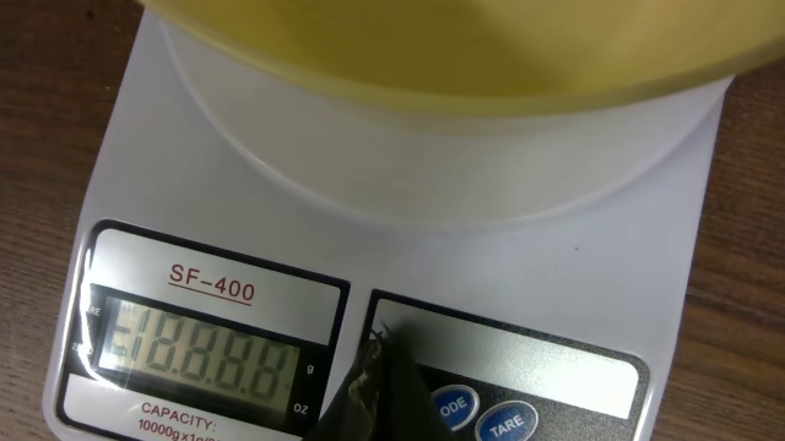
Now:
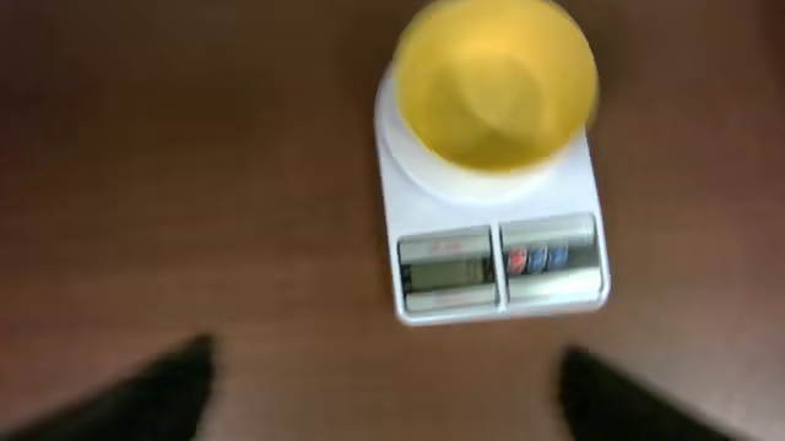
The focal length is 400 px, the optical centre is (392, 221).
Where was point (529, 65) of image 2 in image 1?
out of view
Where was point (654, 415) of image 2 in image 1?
on the gripper
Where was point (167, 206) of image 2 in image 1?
out of view
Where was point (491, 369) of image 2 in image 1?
out of view
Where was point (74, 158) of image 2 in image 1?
out of view
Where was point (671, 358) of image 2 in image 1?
out of view
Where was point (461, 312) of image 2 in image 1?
out of view
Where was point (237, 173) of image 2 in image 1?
out of view
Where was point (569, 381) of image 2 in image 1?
on the gripper
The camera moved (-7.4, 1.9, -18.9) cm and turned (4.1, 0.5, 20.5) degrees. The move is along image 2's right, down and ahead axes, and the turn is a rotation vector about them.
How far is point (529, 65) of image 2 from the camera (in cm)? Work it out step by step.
Same point in image 1: out of view, so can't triangulate
Depth by eye ≈ 27.7 cm
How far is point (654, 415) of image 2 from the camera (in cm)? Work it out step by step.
Same point in image 1: it moves with the camera, so can't triangulate
Depth by eye ≈ 6.3 cm
